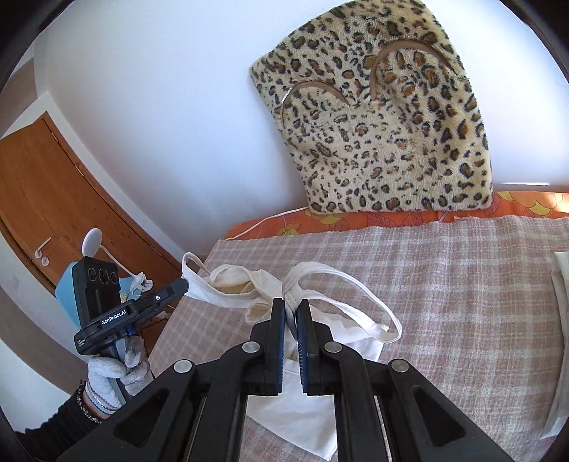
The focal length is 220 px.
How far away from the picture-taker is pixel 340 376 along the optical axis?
6.7cm

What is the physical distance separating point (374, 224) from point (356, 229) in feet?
0.12

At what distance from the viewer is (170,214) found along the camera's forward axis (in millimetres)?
1201

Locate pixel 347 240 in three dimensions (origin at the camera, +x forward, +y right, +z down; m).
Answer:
(0.360, 0.100, -0.007)

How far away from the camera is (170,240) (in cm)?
164.1

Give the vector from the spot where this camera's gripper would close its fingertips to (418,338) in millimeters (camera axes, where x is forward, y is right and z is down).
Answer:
(65, 141, 65)

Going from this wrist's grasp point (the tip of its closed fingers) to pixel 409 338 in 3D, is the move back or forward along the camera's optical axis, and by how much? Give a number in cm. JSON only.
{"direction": "forward", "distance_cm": 7.1}

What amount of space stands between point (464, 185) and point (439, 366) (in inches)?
9.72

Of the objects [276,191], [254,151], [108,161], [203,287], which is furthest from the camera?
[108,161]

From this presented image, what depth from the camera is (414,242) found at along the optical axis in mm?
279

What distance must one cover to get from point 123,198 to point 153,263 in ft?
1.85

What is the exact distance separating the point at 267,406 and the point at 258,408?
0.65 inches

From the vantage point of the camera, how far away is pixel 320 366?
0.248 ft

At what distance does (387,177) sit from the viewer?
322 mm

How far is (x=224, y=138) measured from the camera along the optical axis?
0.55m

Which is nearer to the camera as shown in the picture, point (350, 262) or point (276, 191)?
point (350, 262)

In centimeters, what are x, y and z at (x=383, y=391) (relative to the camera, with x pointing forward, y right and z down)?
(6.1, 3.5, 5.3)

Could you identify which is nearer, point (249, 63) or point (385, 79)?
point (385, 79)

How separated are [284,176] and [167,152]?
1.677ft

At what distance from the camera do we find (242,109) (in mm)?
447

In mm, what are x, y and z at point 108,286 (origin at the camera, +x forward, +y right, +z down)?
(226, -246, 56)

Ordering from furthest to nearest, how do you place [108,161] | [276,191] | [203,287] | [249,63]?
1. [108,161]
2. [276,191]
3. [249,63]
4. [203,287]

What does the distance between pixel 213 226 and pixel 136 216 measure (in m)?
0.91

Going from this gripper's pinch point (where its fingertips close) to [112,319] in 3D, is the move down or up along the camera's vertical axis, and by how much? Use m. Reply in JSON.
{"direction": "down", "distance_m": 0.038}

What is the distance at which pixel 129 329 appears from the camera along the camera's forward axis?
19.1 cm

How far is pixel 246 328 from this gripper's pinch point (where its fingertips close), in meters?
0.26

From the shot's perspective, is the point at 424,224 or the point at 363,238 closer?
the point at 424,224
